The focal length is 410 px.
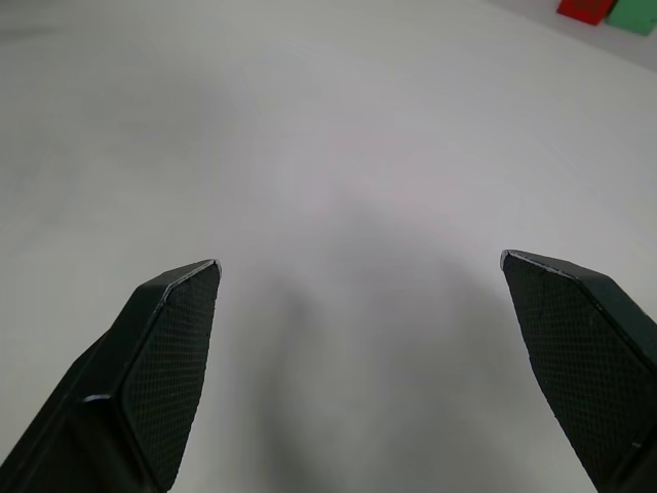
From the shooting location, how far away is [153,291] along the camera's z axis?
0.072 metres

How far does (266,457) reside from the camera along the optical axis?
108mm

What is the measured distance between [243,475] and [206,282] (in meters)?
0.052

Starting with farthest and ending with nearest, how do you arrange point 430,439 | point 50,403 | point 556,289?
point 430,439
point 556,289
point 50,403

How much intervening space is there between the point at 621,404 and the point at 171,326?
7.3 centimetres

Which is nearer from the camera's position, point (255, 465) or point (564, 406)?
point (564, 406)

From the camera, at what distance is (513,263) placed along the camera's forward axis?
0.314 feet

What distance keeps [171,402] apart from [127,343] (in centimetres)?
1.5

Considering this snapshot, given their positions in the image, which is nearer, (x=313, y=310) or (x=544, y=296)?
(x=544, y=296)

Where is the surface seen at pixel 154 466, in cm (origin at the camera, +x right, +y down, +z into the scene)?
(-2.7, 3.5, 6.3)

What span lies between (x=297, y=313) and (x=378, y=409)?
4.0cm

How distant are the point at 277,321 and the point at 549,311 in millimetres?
82

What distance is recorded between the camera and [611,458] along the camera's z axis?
63 mm

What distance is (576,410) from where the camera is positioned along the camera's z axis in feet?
0.235

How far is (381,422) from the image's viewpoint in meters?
0.116

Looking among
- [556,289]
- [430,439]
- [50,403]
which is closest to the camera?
[50,403]

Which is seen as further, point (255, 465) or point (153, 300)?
point (255, 465)

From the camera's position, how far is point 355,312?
139 millimetres

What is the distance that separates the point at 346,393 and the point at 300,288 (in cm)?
4.0

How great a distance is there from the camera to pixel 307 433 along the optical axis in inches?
4.49

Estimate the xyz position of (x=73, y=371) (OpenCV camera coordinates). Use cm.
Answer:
(-3.7, 1.9, 5.9)

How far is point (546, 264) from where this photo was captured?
0.083m

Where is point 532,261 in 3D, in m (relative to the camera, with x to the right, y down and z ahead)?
(0.046, 0.003, 0.088)
